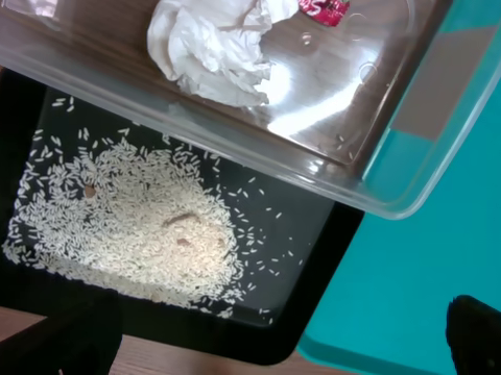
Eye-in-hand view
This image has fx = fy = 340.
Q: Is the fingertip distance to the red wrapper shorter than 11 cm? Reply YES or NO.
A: NO
